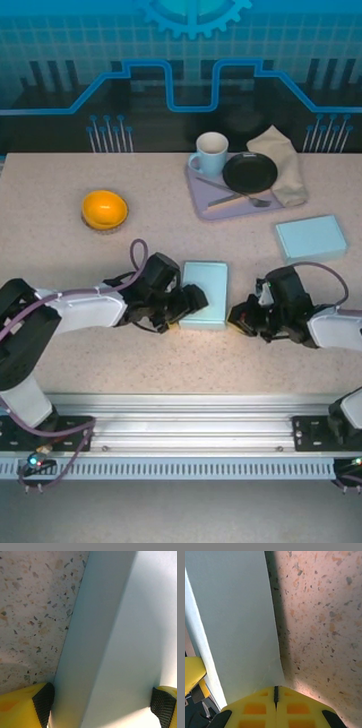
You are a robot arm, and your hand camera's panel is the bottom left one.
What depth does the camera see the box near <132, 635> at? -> 6.9cm
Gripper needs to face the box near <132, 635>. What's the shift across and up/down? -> Right by 1.3cm / up by 4.3cm
